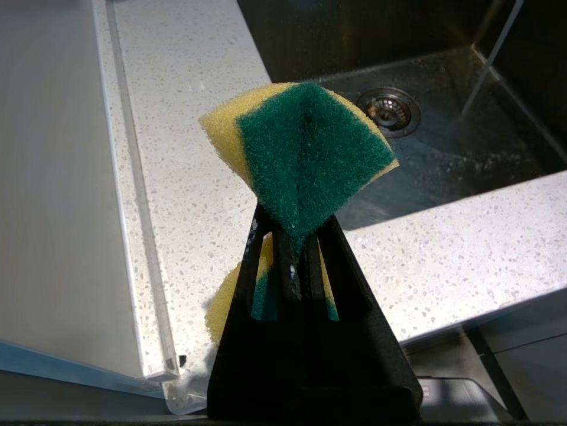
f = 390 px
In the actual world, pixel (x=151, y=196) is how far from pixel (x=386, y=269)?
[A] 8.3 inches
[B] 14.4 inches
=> A
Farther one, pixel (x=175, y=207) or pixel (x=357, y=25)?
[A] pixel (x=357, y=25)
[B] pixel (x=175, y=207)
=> A
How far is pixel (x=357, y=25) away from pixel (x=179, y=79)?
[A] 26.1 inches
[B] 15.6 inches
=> B
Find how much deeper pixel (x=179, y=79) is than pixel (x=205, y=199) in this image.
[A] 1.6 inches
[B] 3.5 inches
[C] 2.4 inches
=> C
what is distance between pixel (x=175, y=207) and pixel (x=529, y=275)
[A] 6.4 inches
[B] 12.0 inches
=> B
